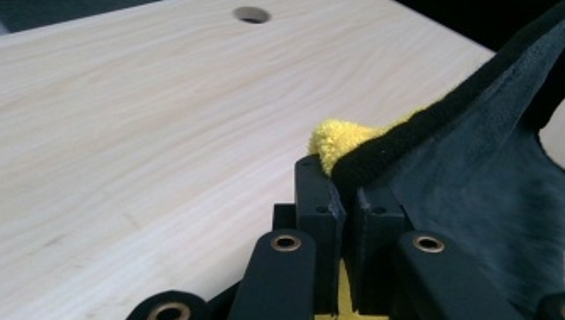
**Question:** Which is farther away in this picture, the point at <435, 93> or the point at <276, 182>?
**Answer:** The point at <435, 93>

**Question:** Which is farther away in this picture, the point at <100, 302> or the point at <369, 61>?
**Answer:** The point at <369, 61>

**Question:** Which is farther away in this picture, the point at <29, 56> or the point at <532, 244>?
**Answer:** The point at <29, 56>

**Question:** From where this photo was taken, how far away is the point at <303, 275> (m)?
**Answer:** Approximately 0.062 meters

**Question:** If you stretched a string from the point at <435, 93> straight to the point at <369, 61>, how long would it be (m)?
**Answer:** Approximately 0.090 meters

